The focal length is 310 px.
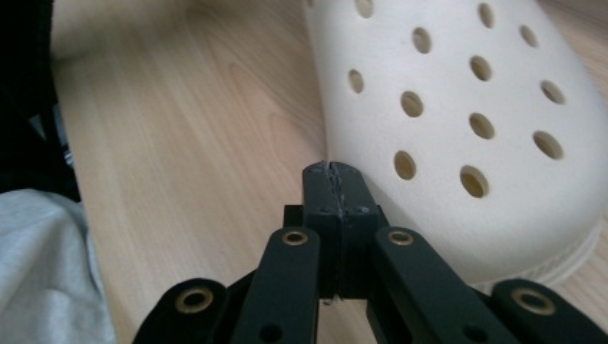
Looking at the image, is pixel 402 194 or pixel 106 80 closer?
pixel 402 194

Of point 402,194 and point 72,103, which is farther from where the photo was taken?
point 72,103

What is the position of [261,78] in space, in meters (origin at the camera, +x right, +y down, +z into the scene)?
(-0.027, -0.064, 0.209)

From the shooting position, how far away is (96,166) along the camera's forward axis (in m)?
0.204

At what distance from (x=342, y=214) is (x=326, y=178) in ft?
0.066

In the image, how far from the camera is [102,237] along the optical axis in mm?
178

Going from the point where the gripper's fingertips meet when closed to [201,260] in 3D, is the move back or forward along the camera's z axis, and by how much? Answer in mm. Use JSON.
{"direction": "forward", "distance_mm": 47}

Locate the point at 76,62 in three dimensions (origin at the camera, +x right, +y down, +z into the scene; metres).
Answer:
(-0.192, -0.094, 0.263)

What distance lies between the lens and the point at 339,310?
0.136 metres

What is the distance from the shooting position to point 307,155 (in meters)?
0.175

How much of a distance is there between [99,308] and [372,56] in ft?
0.609

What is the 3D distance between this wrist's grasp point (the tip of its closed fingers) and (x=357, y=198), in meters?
0.028

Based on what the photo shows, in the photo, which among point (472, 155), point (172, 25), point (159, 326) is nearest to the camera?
point (159, 326)

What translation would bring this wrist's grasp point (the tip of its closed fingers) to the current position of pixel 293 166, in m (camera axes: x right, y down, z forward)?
(-0.014, -0.011, 0.061)

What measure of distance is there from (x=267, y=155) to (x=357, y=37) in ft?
0.259

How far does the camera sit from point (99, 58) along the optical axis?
25.9 cm

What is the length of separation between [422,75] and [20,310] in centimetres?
21.4

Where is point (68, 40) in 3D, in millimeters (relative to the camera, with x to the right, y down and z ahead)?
(-214, -120, 281)

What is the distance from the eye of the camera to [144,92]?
0.227m

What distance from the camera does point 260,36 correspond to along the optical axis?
22.9 centimetres

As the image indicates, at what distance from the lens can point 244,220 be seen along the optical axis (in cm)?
16.5

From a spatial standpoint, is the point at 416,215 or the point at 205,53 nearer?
the point at 416,215

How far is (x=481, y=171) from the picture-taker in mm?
101

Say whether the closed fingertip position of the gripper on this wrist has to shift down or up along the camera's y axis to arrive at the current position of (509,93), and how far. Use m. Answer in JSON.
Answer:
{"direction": "up", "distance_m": 0.037}

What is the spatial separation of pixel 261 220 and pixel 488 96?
115mm

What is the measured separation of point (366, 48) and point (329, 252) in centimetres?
9.5

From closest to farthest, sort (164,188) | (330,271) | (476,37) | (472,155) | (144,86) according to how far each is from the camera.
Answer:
(330,271), (472,155), (476,37), (164,188), (144,86)
